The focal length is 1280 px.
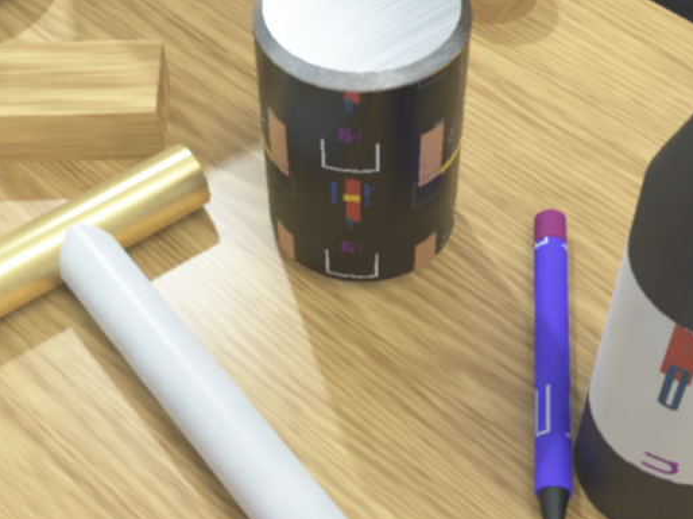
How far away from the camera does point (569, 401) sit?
45.2cm

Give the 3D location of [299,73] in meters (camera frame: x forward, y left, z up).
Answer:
(0.415, 0.015, 0.060)

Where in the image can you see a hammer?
[211, 413]

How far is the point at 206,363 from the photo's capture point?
1.463ft

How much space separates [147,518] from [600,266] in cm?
19.8

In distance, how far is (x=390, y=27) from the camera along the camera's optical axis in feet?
1.389

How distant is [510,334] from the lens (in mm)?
480

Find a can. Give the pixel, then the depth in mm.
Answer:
(362, 107), 417 mm

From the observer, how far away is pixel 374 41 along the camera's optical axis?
0.419 m

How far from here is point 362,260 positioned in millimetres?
480

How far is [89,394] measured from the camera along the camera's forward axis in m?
0.466

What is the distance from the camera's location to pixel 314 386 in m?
0.467

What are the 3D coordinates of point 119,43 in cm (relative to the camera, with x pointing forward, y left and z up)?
(54.2, 9.5, 9.0)

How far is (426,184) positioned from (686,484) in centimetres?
13.8
